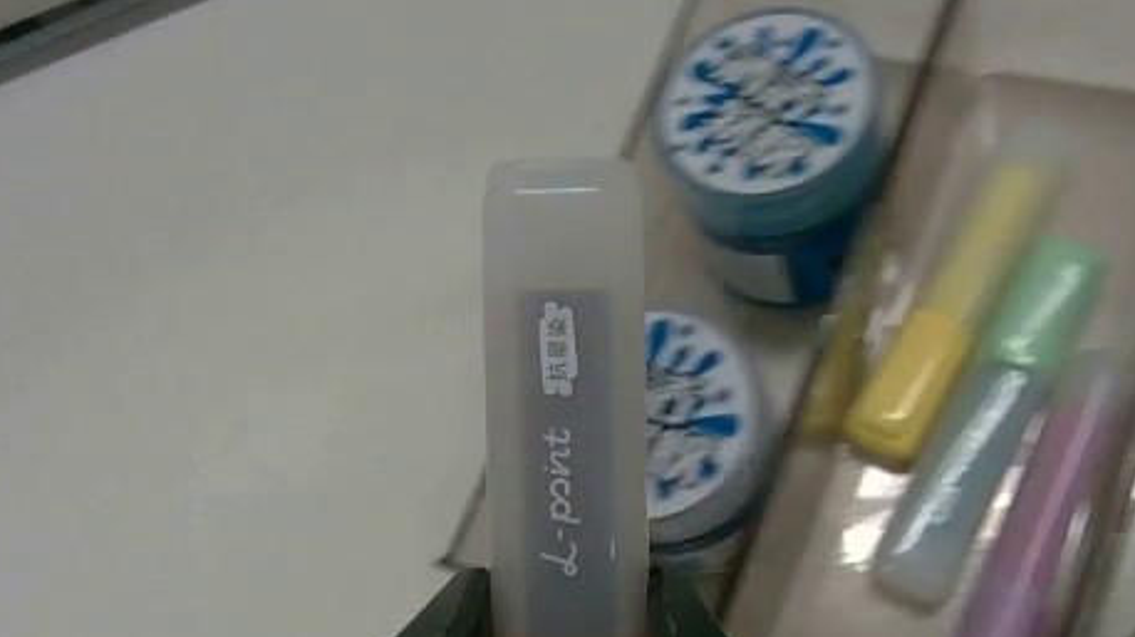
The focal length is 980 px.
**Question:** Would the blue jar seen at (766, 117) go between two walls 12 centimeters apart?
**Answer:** Yes.

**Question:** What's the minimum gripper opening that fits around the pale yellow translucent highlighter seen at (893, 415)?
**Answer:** About 1.9 centimeters.

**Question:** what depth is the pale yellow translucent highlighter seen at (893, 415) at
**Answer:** About 29.4 centimeters.

